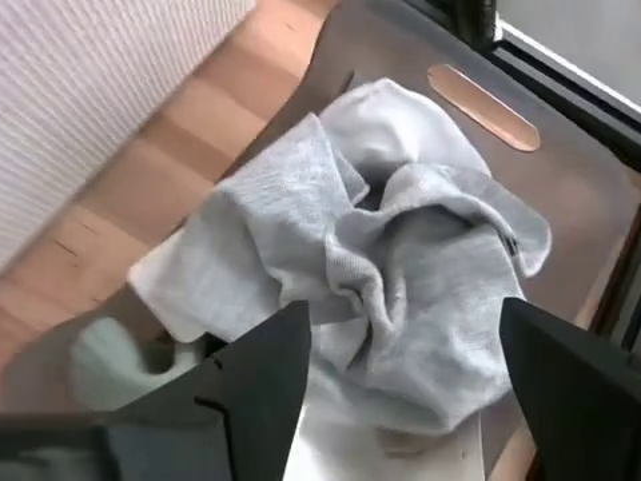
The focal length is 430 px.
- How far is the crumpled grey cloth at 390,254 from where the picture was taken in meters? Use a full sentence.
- The crumpled grey cloth at 390,254 has a depth from the camera of 0.158 metres.
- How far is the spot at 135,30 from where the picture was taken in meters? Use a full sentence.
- The spot at 135,30 has a depth from the camera of 0.190 metres.
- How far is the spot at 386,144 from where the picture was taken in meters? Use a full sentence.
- The spot at 386,144 has a depth from the camera of 0.171 metres.
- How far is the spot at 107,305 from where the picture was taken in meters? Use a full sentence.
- The spot at 107,305 has a depth from the camera of 0.202 metres.
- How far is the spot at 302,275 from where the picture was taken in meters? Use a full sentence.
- The spot at 302,275 has a depth from the camera of 0.159 metres.
